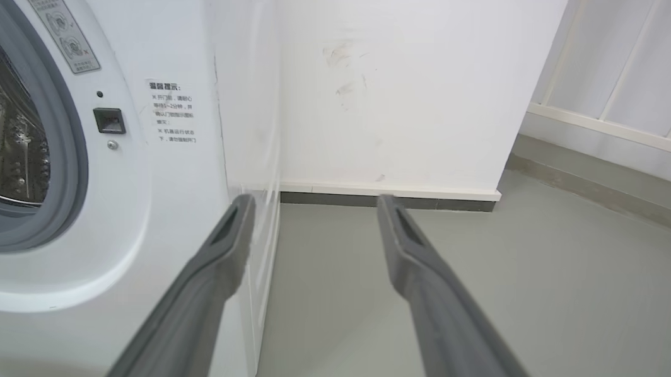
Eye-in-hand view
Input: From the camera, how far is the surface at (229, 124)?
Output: The camera is 0.267 m from the surface at (229, 124).
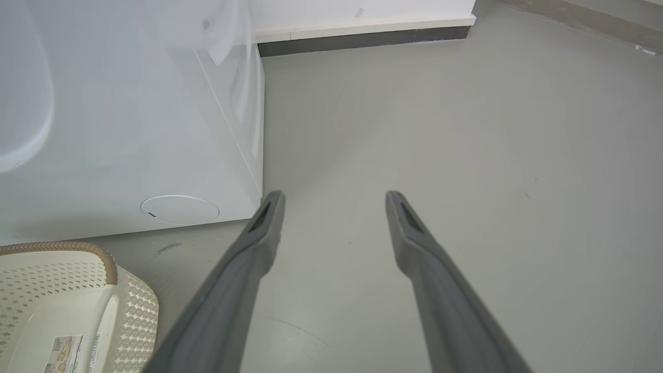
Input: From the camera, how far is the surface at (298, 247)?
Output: The camera is 0.475 m from the surface at (298, 247).
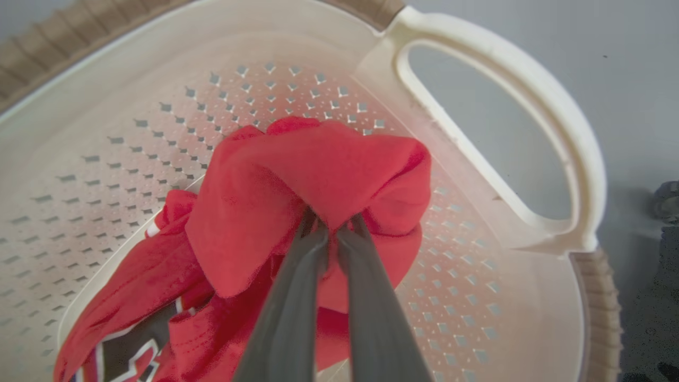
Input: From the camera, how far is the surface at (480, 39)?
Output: The camera is 0.094 m from the surface at (480, 39).
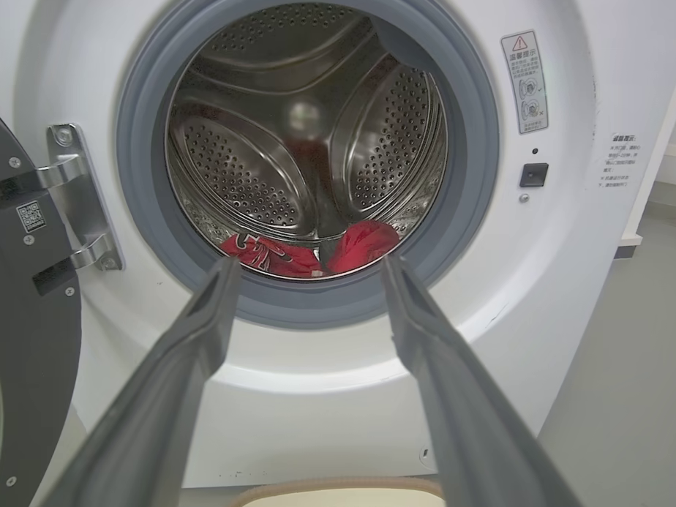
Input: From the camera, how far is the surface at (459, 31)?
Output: The camera is 0.279 m from the surface at (459, 31).
